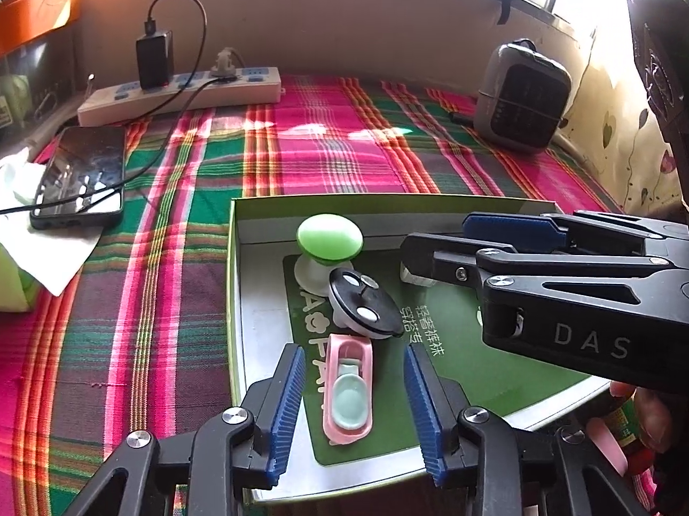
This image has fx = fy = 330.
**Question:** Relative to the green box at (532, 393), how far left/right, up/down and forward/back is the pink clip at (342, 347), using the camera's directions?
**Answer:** left 10.6 centimetres; up 3.7 centimetres; back 1.8 centimetres

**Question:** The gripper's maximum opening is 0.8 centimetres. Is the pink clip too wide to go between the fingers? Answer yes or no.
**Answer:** yes

